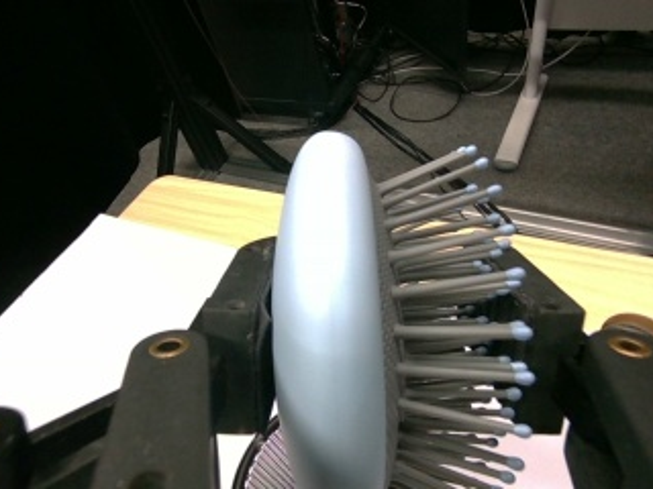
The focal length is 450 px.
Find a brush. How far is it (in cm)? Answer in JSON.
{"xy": [400, 432], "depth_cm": 8.6}
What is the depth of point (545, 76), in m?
1.581
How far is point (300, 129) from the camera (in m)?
1.642
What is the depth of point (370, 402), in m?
0.069
